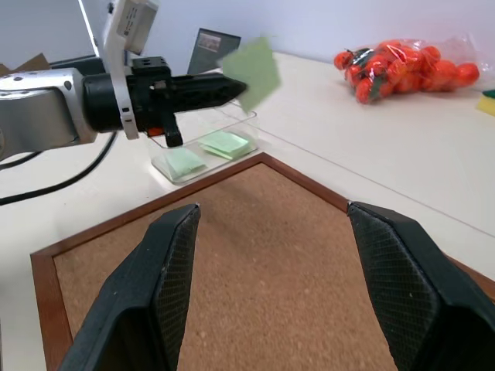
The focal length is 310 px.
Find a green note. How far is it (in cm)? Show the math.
Pixel: (254, 71)
Endpoints: (240, 46), (267, 96)
Size in the image = sqrt((267 - 240)^2 + (96 - 46)^2) = 57 px
True size ≈ 5.0 cm
Distance from the camera = focal length * true size / size in the image = 310 * 5.0 / 57 = 27.2 cm
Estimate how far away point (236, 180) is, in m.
0.37
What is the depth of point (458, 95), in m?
0.55
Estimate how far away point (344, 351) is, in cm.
19.6
